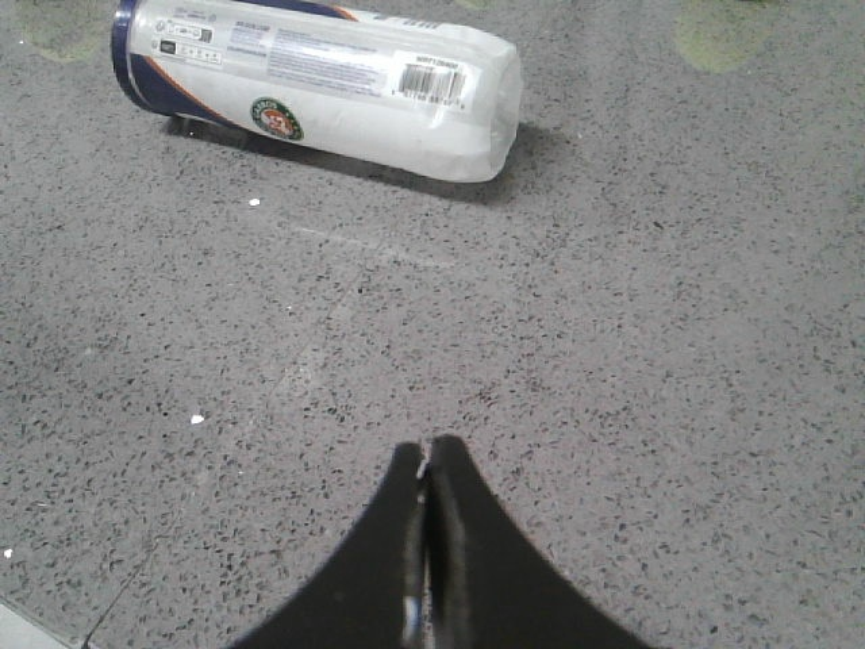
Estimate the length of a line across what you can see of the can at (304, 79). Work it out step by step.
Real span ≈ 22.2 cm
Edges: (112, 50), (518, 112)
Span in pixels = √((518 − 112)² + (112 − 50)²) = 411 px
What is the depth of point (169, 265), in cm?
33.6
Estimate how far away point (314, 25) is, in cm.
33.2
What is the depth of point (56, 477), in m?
0.265
